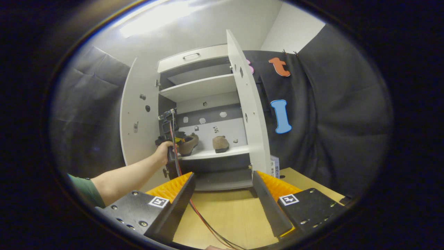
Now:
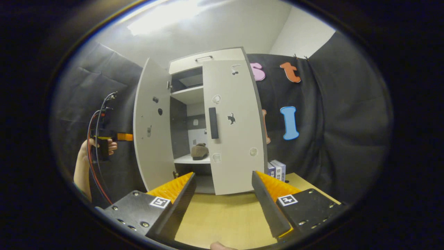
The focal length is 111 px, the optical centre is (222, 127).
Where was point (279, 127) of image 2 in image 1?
[271, 121]
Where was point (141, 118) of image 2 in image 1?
[129, 114]
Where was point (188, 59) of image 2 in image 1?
[176, 57]
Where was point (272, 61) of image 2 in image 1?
[260, 57]
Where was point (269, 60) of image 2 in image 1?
[257, 56]
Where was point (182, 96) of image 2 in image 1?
[171, 94]
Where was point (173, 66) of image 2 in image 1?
[161, 65]
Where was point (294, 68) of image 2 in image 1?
[283, 63]
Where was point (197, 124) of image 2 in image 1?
[187, 121]
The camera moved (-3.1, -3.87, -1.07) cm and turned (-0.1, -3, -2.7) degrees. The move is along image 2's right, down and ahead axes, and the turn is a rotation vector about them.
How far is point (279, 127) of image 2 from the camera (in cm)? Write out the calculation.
Match in image 1: (271, 121)
Lens distortion: too large to triangulate
Depth by eye ≈ 84.0 cm
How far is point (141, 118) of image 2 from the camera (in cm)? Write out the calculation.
Match in image 1: (129, 114)
Lens distortion: too large to triangulate
Depth by eye ≈ 36.7 cm
